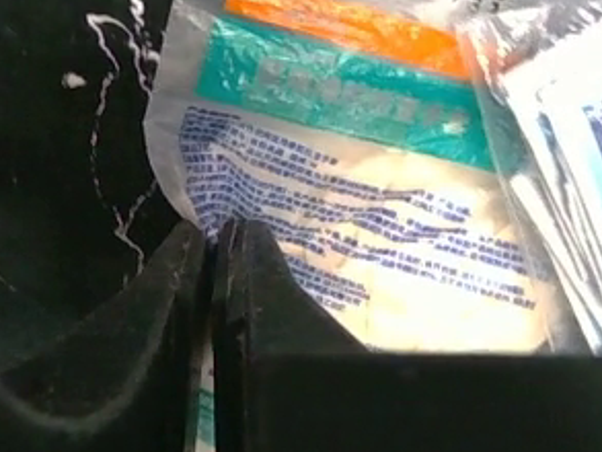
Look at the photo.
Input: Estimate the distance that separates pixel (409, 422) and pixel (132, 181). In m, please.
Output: Roughly 0.121m
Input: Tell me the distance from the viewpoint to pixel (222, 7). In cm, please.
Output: Roughly 13.2cm
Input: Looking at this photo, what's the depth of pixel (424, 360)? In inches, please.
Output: Roughly 1.4in
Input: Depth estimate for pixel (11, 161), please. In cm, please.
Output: Roughly 14.4cm
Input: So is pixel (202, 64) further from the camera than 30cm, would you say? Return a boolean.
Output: False
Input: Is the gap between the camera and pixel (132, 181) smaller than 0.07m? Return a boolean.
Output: False
